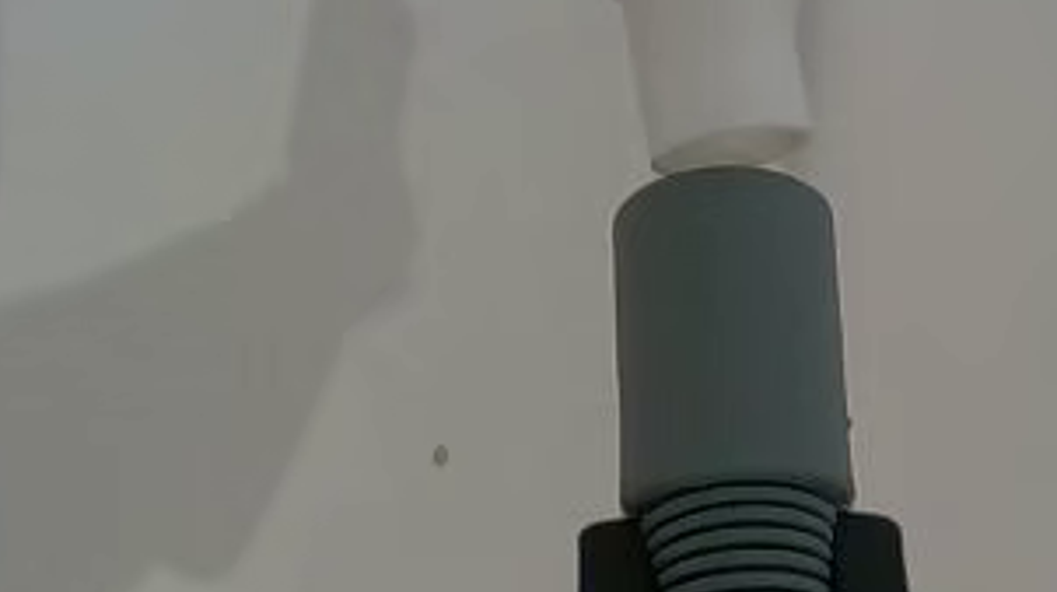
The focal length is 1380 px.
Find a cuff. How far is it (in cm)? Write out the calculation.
Location: (733, 341)
Edges: (726, 169), (735, 480)
Size in pixels = sqrt((735 - 726)^2 + (480 - 169)^2) = 311 px
True size ≈ 4.1 cm
Distance from the camera = focal length * true size / size in pixels = 1380 * 4.1 / 311 = 18.2 cm
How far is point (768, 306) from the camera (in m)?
0.17
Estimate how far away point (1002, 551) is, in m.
0.42
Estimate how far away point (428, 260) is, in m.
0.31
